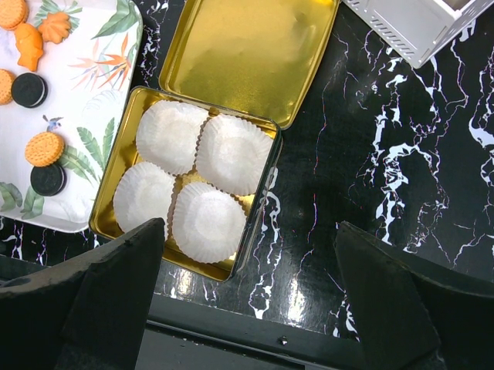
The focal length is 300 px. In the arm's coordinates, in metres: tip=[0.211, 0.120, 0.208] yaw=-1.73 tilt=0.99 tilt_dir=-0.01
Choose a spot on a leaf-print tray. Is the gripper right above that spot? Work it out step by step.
Leaf-print tray: at (86, 69)
Going straight down, the gripper lands at: (286, 222)
Offset right in the picture: about -0.255 m
Offset up in the picture: about 0.201 m
Picture right, in the arm's axes = (cos(yaw), sin(yaw)) = (cos(-1.73), sin(-1.73)) = (-0.159, -0.987)
Picture up, in the arm's axes = (-sin(yaw), cos(yaw)) = (0.987, -0.159)
Move = offset right * picture right + offset up * picture up = -0.255 * (-0.159, -0.987) + 0.201 * (0.987, -0.159) = (0.239, 0.220) m
Target = tip + move = (0.211, 0.120) + (0.239, 0.220) = (0.450, 0.340) m
Distance to move = sqrt(0.239^2 + 0.220^2) = 0.325 m
Lined up (within 0.02 m)? 0.325 >= 0.02, so no
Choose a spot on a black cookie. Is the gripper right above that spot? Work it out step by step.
Black cookie: at (29, 88)
Going straight down, the gripper lands at: (286, 222)
Offset right in the picture: about -0.330 m
Offset up in the picture: about 0.178 m
Picture right, in the arm's axes = (cos(yaw), sin(yaw)) = (cos(-1.73), sin(-1.73)) = (-0.159, -0.987)
Picture up, in the arm's axes = (-sin(yaw), cos(yaw)) = (0.987, -0.159)
Move = offset right * picture right + offset up * picture up = -0.330 * (-0.159, -0.987) + 0.178 * (0.987, -0.159) = (0.228, 0.297) m
Target = tip + move = (0.211, 0.120) + (0.228, 0.297) = (0.439, 0.417) m
Distance to move = sqrt(0.228^2 + 0.297^2) = 0.374 m
Lined up (within 0.02 m)? 0.374 >= 0.02, so no
